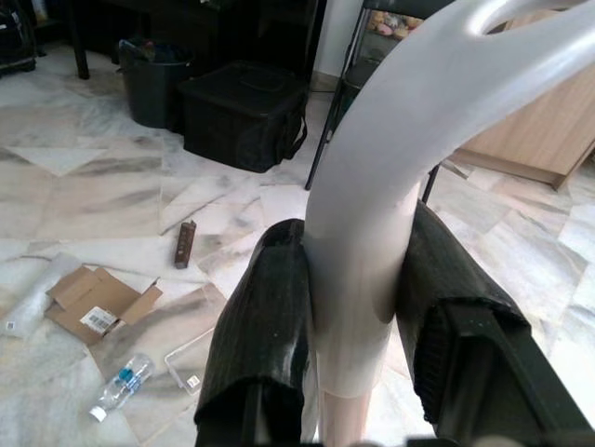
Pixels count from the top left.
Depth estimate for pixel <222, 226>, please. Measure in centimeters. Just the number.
109
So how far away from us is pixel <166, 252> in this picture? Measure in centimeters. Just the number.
97
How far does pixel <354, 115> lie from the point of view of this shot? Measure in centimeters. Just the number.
6
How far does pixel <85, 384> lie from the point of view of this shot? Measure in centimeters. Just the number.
70
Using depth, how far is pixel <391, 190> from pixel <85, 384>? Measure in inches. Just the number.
32
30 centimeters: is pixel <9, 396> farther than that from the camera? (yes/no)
yes
